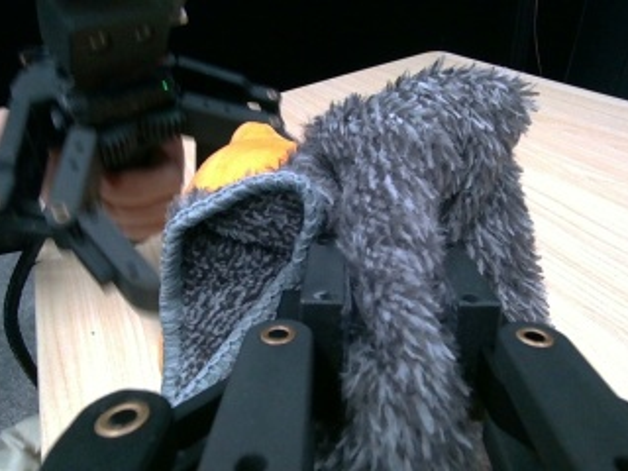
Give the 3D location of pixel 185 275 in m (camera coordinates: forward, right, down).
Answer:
(0.098, -0.029, 0.009)

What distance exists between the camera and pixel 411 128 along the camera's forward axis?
8.7 centimetres

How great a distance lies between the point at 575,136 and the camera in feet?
1.33

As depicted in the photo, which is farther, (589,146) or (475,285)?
(589,146)

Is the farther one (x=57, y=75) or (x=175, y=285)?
(x=57, y=75)

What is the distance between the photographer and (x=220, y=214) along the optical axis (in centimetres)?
9.6

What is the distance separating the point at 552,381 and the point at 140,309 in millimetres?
131

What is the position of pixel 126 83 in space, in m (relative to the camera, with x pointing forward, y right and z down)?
(0.202, -0.086, -0.070)

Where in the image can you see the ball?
[248,152]

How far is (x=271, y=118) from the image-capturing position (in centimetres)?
22.1

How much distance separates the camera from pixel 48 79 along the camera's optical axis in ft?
0.62

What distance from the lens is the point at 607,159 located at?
1.196 ft

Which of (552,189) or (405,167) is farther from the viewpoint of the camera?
(552,189)

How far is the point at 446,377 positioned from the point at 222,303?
5.3cm

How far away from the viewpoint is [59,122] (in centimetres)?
18.6

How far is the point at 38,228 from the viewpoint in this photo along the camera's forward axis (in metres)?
0.16

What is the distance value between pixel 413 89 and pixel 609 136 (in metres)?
0.41

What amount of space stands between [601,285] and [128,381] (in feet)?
0.94

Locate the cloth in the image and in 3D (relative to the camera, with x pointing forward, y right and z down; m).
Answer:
(434, 148), at (0.086, 0.025, -0.018)
